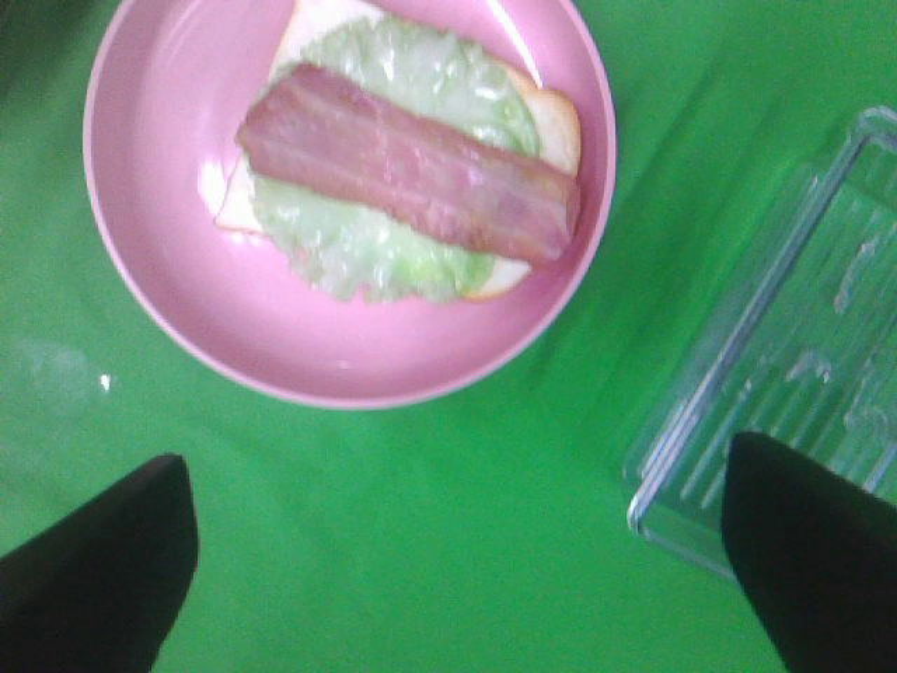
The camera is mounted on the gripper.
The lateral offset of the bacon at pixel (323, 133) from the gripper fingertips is 1.8 inches to the left.
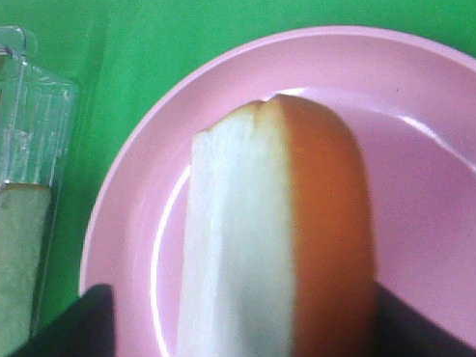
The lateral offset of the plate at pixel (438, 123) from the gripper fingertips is 3.2 inches to the right.
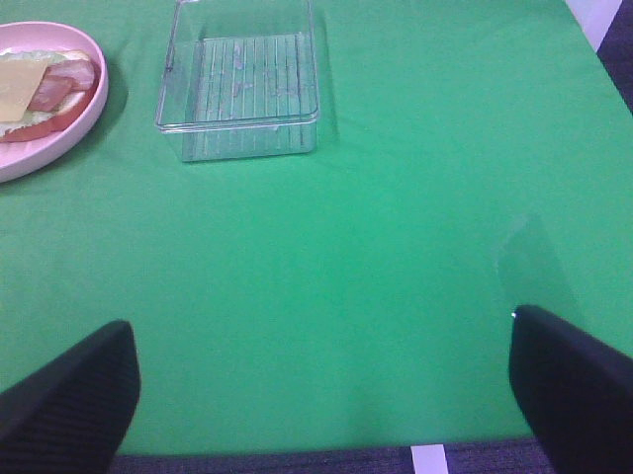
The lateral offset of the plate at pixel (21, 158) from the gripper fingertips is 9.2 inches to the left.
